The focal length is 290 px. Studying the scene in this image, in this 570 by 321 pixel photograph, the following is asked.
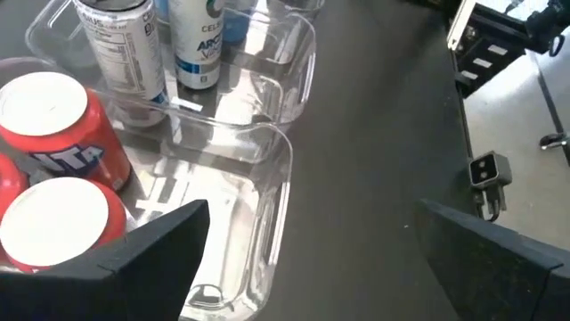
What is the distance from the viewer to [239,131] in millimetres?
285

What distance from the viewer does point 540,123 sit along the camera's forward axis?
215.7 centimetres

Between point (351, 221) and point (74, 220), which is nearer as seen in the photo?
point (74, 220)

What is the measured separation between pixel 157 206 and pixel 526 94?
2.929 meters

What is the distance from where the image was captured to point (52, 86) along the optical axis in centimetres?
20.4

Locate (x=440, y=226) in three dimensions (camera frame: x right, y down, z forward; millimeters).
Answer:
(48, 20, 91)

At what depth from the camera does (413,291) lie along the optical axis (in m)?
0.338

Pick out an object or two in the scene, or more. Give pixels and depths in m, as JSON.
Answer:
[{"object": "red cans", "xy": [49, 106], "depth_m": 0.197}]

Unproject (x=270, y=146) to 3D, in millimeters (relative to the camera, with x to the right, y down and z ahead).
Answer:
(-19, -19, 316)

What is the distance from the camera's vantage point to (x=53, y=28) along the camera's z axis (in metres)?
0.265

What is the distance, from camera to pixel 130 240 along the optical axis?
7.0cm

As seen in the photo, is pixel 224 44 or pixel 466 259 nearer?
pixel 466 259

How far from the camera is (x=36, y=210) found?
166 mm

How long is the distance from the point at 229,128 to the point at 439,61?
1.566ft

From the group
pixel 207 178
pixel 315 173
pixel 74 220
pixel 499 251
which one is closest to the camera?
pixel 499 251

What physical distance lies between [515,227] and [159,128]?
1997mm

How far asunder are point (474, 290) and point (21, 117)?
0.262 metres

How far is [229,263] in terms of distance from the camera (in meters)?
0.301
